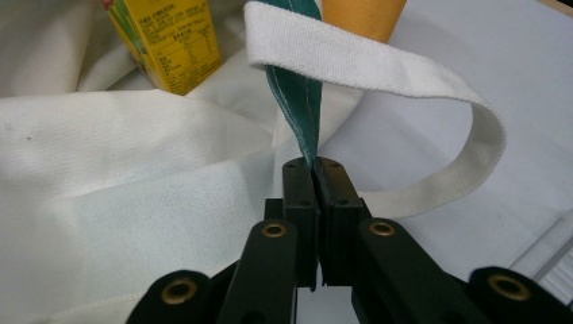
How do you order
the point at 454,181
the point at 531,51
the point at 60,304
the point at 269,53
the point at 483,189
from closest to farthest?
the point at 269,53
the point at 454,181
the point at 60,304
the point at 483,189
the point at 531,51

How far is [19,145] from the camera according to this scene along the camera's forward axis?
14.1 centimetres

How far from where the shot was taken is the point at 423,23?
262 mm

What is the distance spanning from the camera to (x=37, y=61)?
0.187m

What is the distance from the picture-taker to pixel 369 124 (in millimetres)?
205

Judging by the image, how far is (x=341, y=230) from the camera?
79 millimetres

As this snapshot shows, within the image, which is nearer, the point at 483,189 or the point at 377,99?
the point at 483,189

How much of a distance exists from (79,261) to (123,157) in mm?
56

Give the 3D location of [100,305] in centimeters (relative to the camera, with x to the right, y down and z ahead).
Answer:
(-9.0, 7.0, 14.1)

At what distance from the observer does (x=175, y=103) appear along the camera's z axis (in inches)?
6.39

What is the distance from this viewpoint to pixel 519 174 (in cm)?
18.3

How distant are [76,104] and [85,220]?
6.1 centimetres

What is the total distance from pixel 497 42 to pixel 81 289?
34.1 cm

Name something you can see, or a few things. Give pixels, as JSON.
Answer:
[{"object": "white handle strap", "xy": [406, 74]}]

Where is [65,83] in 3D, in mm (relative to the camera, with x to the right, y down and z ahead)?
(-151, -54, 199)

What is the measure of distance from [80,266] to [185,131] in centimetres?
8.5

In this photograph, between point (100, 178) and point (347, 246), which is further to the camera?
point (100, 178)

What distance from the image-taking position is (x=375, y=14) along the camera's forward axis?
187mm
